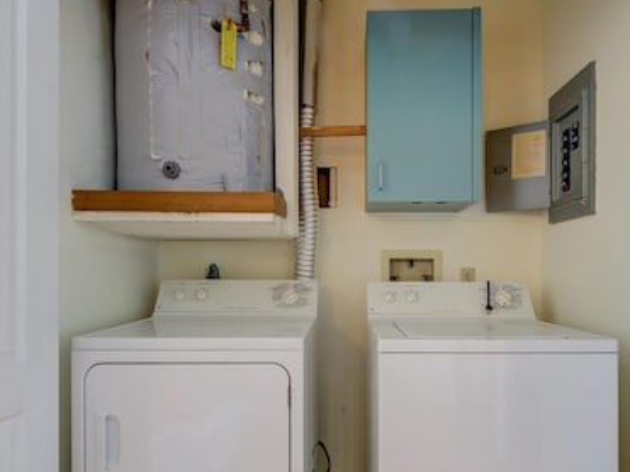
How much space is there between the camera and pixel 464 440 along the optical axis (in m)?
1.21

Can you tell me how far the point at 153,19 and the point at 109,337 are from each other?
1.16 meters

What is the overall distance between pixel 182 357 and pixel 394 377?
68 centimetres

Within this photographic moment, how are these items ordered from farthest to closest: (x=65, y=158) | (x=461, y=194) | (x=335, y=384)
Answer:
(x=335, y=384) > (x=461, y=194) > (x=65, y=158)

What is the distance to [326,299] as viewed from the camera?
2.22 m

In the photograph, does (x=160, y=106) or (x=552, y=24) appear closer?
(x=160, y=106)

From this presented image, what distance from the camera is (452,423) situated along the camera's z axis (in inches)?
48.2

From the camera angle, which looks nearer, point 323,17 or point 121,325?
point 121,325

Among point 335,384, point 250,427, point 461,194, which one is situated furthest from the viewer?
point 335,384

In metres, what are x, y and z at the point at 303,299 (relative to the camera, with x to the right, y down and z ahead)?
(-0.05, 0.32, 2.00)

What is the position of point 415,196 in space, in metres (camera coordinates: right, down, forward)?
(0.46, -0.17, 1.86)

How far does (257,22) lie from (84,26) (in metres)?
0.64

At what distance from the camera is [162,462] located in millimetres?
1281

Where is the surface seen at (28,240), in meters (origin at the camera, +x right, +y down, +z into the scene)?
(-0.74, 0.02, 1.13)

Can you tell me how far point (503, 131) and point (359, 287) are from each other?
111 centimetres

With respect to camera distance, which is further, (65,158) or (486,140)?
(486,140)

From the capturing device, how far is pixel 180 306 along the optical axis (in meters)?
2.03

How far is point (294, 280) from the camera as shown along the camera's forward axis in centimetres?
205

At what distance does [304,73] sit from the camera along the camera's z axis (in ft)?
6.90

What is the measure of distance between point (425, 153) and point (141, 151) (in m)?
1.16

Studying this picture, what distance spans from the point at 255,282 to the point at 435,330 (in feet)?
2.99

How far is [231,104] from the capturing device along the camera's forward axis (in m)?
1.66

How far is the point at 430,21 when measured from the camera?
185 cm
